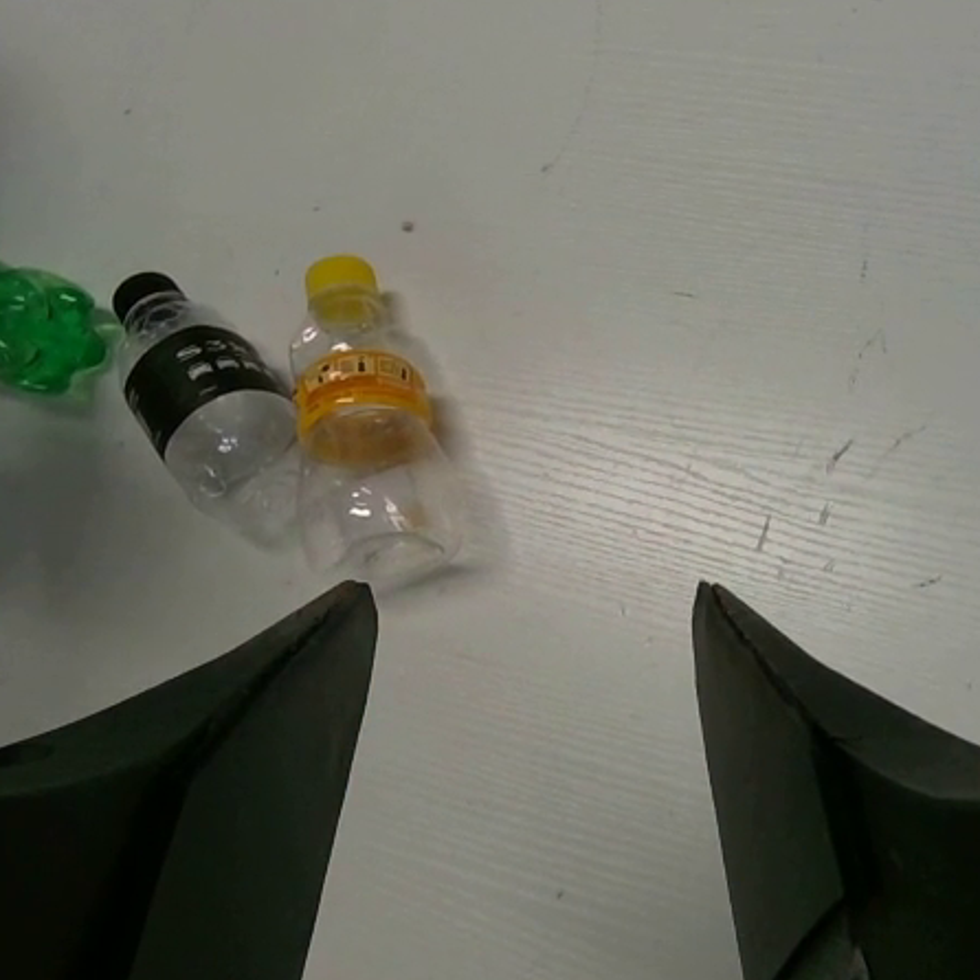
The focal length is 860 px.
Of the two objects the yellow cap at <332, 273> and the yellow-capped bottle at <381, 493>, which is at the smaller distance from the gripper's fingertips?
the yellow-capped bottle
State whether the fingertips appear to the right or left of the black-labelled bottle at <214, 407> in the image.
right
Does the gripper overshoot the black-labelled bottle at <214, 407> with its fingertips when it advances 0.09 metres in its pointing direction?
no
